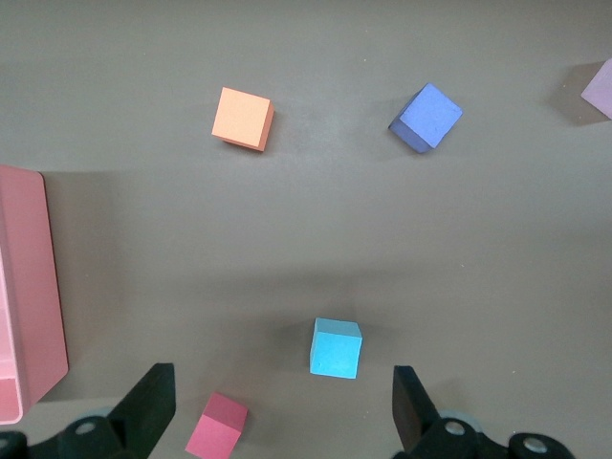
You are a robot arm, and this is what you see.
Would a sideways shift to the camera's left take the gripper away from or toward the top block located at (427, 117)?
A: toward B: away from

B

Does moving the orange cube located at (243, 120) leftward, as the camera sees it, eat into the gap between it and the top block located at (427, 117)?
A: yes B: no

B

As the camera sees it, are both 'the gripper isn't right of the orange cube located at (243, 120)' and 'the orange cube located at (243, 120) isn't left of the gripper' true?
A: yes B: no

B

